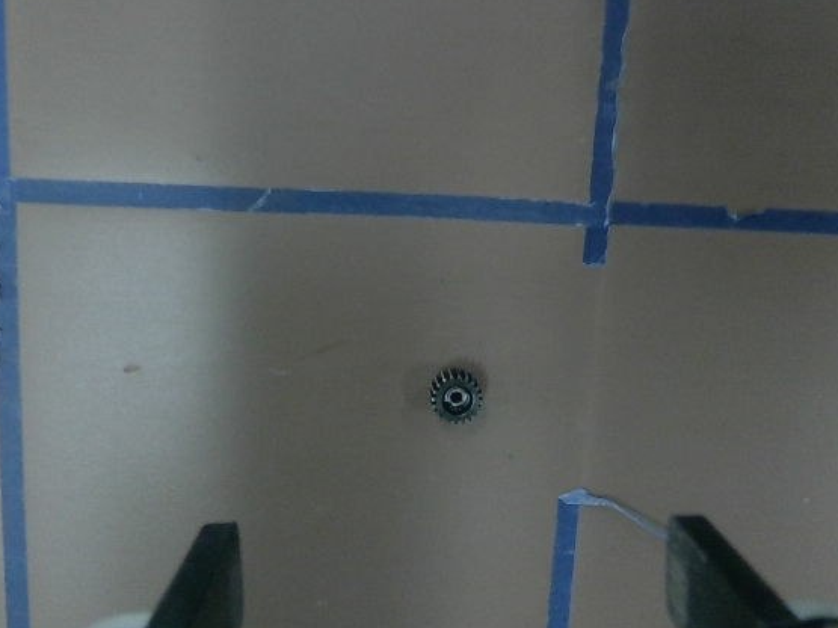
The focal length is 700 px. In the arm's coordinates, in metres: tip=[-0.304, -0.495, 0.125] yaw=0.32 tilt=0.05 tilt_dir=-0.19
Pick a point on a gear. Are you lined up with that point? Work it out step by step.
Gear: at (455, 390)
Where the gripper would land: (410, 372)
Offset right in the image ≈ 0.018 m
Offset up in the image ≈ -0.006 m
Image right, in the arm's axes = (cos(yaw), sin(yaw)) = (cos(0.32), sin(0.32)) = (0.949, 0.315)
Image up, in the arm's axes = (-sin(yaw), cos(yaw)) = (-0.315, 0.949)
Move = offset right × image right + offset up × image up = 0.018 × (0.949, 0.315) + (-0.006) × (-0.315, 0.949) = (0.019, 0.000) m
Goal = tip + move = (-0.304, -0.495) + (0.019, 0.000) = (-0.285, -0.495) m
Length of the move = √(0.019² + 0.000²) = 0.019 m
Lined up (within 0.02 m)? 0.019 < 0.02, so yes
